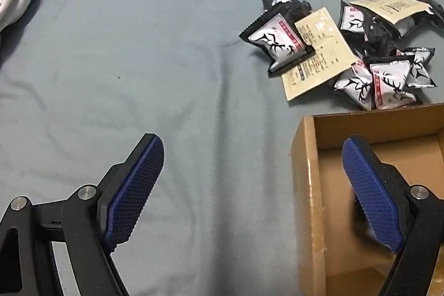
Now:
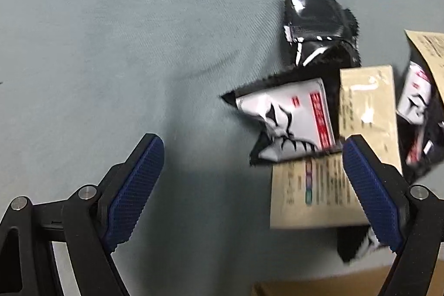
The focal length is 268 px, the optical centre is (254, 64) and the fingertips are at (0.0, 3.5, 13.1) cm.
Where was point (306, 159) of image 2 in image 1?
[296, 64]
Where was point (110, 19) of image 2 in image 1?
[181, 33]
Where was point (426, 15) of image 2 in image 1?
out of view
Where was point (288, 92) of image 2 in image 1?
[269, 26]
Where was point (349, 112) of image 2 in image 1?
[309, 34]
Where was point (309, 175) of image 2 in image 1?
[300, 70]
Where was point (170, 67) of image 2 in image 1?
[217, 43]
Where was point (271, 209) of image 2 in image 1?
[286, 91]
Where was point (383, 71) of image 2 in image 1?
[322, 11]
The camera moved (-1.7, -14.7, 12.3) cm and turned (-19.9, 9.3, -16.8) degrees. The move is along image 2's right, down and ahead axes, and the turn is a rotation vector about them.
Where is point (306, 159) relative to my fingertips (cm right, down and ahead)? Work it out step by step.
In image 1: (296, 64)
Lens distortion: small
Corrected for the turn = (296, 64) rotated by (19.9, -9.3, 16.8) degrees = (266, -25)
Parallax in y = -25 - 159 = -184 px
Pixels from centre = -25 - 64 = -89 px
Depth = (focal length * move down - pixels from centre * move ahead) / parallax = (268 * (-14.7) - (-89) * 12.3) / (-184) = (-3939.6 - (-1094.7)) / (-184) = -2844.9 / (-184) = 15.5 cm
Right of the camera: about 3.2 cm
Down from the camera: about 5.8 cm
From the fingertips = (right, down, depth) - fingertips = (3.2, 5.8, 15.5) - (0.0, 3.5, 13.1) = (3.2, 2.3, 2.4) cm
Would closing now pinch that exact spot? no
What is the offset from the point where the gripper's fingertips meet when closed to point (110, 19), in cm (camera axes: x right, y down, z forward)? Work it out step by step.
In image 1: (181, 33)
Lens distortion: large, but it has little effect on this depth
Corrected for the turn = (181, 33) rotated by (19.9, -9.3, 16.8) degrees = (149, -106)
Parallax in y = -106 - 19 = -125 px
Pixels from centre = -106 - 64 = -170 px
Depth = (focal length * move down - pixels from centre * move ahead) / parallax = (268 * (-14.7) - (-170) * 12.3) / (-125) = (-3939.6 - (-2091)) / (-125) = -1848.6 / (-125) = 14.8 cm
Right of the camera: about -8.9 cm
Down from the camera: about -2.8 cm
From the fingertips = (right, down, depth) - fingertips = (-8.9, -2.8, 14.8) - (0.0, 3.5, 13.1) = (-8.9, -6.3, 1.7) cm
Would closing now pinch that exact spot? no
